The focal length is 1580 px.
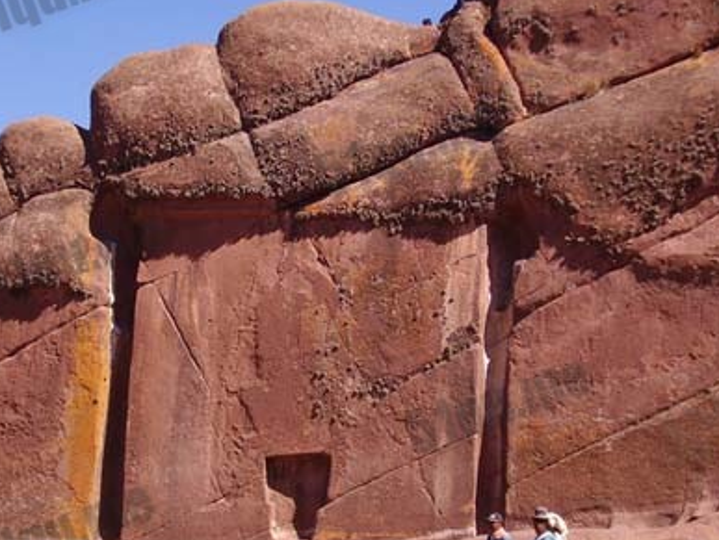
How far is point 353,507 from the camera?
20961 millimetres

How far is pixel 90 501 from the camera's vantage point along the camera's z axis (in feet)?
72.0

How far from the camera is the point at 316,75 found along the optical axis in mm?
22988

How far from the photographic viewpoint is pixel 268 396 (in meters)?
21.6

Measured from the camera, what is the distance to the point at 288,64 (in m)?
23.0

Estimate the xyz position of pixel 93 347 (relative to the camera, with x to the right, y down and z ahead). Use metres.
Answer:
(-3.79, 1.11, 22.45)

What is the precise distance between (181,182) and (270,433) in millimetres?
3829

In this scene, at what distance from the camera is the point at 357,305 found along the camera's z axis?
70.8 feet

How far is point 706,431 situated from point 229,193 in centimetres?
731

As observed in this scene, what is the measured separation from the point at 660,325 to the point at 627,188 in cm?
185

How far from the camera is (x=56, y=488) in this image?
21875 mm

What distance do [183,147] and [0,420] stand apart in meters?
4.67

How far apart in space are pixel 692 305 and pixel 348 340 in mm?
4565

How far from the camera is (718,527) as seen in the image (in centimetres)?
1880

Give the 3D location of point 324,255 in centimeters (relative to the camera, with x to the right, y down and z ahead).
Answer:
(-49, -21, 2196)

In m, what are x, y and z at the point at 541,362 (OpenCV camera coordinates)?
(2.35, 1.20, 20.59)

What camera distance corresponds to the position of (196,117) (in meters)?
22.7

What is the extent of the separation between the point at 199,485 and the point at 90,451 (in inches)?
67.2
